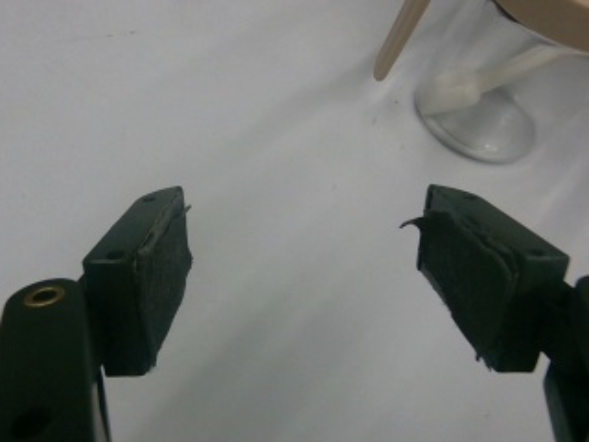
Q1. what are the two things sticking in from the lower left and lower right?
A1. the gripper's fingers

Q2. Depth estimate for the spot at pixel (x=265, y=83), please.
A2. ~23.6 cm

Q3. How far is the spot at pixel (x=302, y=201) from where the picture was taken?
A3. ~20.2 cm

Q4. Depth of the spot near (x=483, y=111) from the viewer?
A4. ~22.1 cm

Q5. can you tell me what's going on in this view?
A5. two dark gripper fingers with worn, frayed pads are open over a plain pale surface, with nothing between them. in the top right there's a clear round base with a whitish stem, plus some beige pieces that are partly cut off.

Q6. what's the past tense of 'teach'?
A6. taught

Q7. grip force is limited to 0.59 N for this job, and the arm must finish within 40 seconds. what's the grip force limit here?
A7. the grip force limit is 0.59 N.

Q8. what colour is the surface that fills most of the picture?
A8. white, a bit greyish

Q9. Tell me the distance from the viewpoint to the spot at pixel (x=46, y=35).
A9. ~22.6 cm

